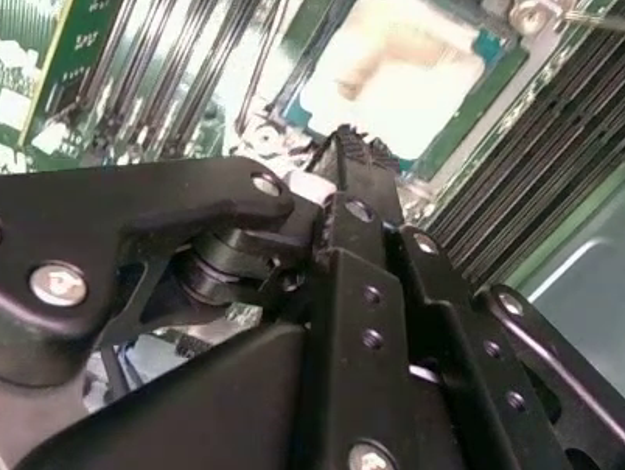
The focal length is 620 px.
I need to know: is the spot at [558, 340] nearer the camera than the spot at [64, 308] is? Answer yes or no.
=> no
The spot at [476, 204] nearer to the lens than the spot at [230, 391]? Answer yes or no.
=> no
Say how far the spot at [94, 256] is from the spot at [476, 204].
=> 15.9 centimetres
